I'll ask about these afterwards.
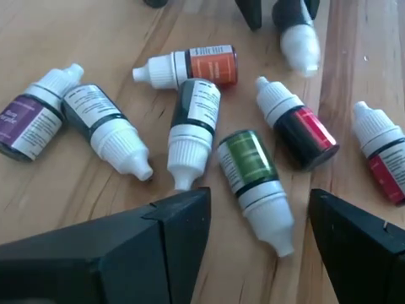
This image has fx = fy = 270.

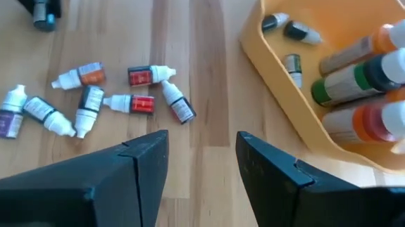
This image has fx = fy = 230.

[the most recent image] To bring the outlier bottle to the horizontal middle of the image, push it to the right.
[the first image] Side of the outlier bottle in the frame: right.
